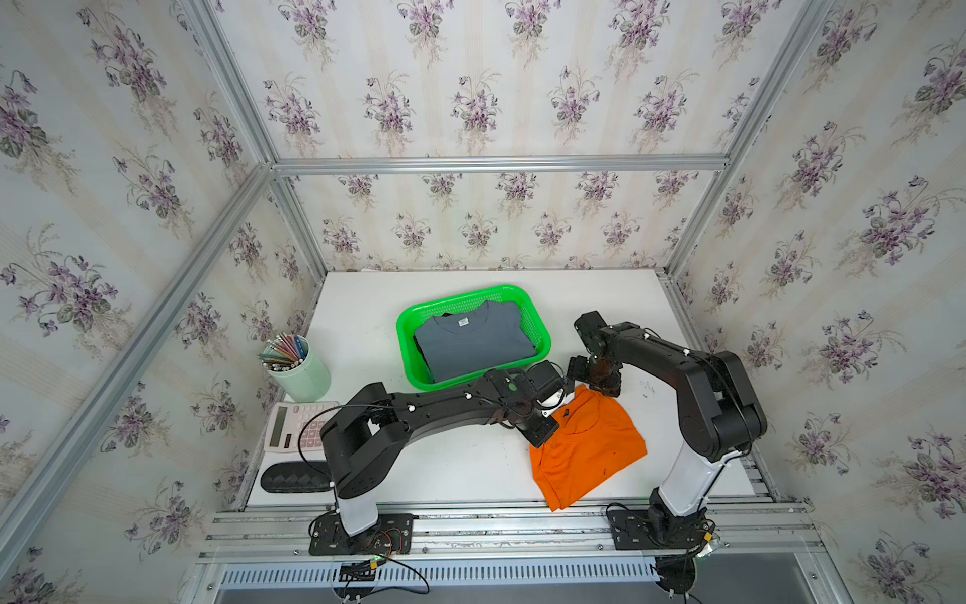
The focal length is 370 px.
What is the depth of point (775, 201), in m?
0.859
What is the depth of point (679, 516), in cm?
62.9
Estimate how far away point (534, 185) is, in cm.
105.0
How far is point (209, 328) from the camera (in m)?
0.778
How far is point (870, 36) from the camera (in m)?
0.652
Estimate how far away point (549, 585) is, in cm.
70.3
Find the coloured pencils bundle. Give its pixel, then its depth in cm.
(287, 352), 88.3 cm
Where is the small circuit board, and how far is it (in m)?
(358, 572), 0.730 m
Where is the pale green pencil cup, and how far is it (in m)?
(290, 359), 0.892 m
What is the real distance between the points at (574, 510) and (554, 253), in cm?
75.8
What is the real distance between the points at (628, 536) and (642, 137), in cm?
92.9
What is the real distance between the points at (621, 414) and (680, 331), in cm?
36.1
